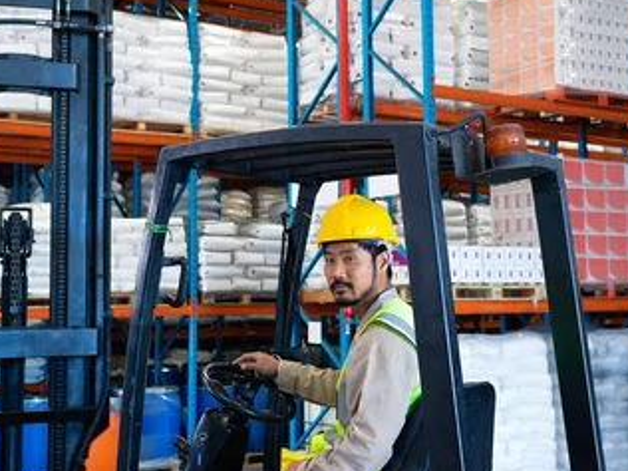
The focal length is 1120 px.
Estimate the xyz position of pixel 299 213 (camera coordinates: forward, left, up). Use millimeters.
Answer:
(3514, 46, 69)

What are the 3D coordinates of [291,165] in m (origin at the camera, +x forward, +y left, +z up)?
(3.44, 0.07, 0.21)

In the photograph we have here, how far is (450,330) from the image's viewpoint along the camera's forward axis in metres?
2.55

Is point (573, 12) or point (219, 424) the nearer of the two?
point (219, 424)

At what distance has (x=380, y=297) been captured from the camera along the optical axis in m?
2.98

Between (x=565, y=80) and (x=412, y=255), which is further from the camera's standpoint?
(x=565, y=80)

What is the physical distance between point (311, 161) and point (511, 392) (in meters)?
5.31

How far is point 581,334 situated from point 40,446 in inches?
276

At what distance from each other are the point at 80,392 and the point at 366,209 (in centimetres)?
132

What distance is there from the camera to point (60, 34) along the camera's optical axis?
3.78 metres

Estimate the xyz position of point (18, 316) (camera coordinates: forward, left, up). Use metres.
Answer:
(3.77, 0.97, -0.27)

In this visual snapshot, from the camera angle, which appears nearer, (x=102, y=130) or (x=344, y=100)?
(x=102, y=130)

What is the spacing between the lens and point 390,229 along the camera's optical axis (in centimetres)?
298

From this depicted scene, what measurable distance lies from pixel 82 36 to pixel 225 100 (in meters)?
6.86

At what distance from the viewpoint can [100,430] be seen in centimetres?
368

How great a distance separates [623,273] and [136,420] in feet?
22.9

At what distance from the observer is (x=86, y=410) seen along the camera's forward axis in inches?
145

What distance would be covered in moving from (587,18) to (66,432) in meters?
6.40

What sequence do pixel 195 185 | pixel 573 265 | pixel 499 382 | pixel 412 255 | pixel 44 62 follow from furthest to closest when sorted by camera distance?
1. pixel 195 185
2. pixel 499 382
3. pixel 44 62
4. pixel 573 265
5. pixel 412 255

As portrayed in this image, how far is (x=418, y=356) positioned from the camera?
2.60 metres

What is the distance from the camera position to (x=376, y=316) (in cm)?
281

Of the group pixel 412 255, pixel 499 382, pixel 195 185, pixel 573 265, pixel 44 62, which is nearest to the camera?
pixel 412 255

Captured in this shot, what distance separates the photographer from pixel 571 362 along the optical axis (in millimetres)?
3066
